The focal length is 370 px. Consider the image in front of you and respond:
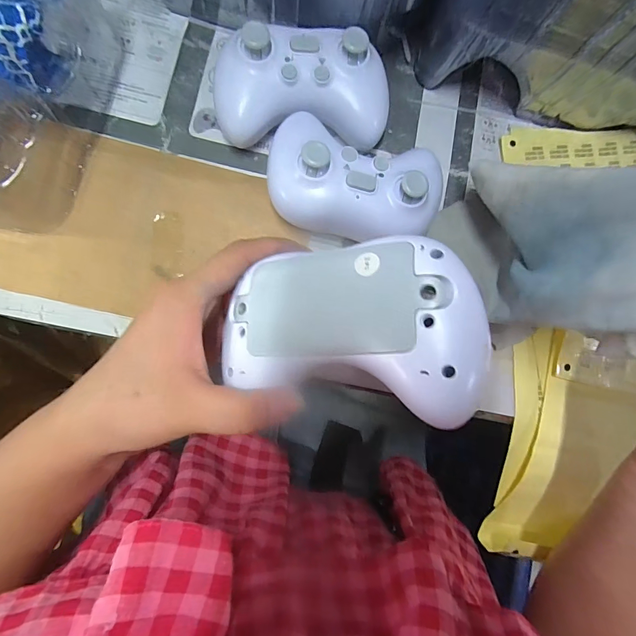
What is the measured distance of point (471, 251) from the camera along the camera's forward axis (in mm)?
252

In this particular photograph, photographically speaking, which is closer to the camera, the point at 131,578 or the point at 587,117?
the point at 131,578

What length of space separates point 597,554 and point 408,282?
0.188 metres

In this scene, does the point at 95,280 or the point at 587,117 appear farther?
the point at 587,117

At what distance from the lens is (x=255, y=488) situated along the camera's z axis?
0.823ft

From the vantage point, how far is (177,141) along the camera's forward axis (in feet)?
0.820

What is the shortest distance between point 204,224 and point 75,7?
0.170m

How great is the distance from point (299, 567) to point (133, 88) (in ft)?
1.014

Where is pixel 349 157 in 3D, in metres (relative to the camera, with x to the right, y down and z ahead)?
(0.019, -0.096, 0.220)

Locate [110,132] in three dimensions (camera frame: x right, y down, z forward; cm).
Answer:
(-13.8, -12.4, 24.6)

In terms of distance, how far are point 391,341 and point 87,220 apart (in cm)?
21.3

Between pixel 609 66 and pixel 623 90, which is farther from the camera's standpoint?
pixel 623 90

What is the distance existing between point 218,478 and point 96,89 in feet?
0.878

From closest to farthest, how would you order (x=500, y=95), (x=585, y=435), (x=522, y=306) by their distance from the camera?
(x=522, y=306)
(x=585, y=435)
(x=500, y=95)

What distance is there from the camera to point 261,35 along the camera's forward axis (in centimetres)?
21.4

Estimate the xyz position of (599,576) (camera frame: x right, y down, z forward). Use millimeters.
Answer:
(147, 135, 193)

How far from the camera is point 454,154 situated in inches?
10.79

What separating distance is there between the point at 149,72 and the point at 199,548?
0.949 ft

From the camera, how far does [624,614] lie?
0.185 metres

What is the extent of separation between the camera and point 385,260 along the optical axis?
13.6cm

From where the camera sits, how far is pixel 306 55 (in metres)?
0.225

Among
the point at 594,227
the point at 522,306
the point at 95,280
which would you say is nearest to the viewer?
the point at 594,227

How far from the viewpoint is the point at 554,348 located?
0.255 meters
